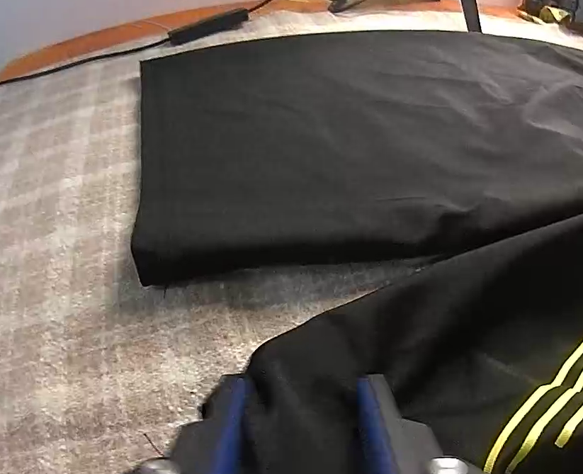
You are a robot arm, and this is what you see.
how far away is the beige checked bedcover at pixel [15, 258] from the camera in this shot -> 16.3 cm.
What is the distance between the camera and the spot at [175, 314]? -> 14.2 cm.
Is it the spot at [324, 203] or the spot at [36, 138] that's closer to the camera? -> The spot at [324, 203].
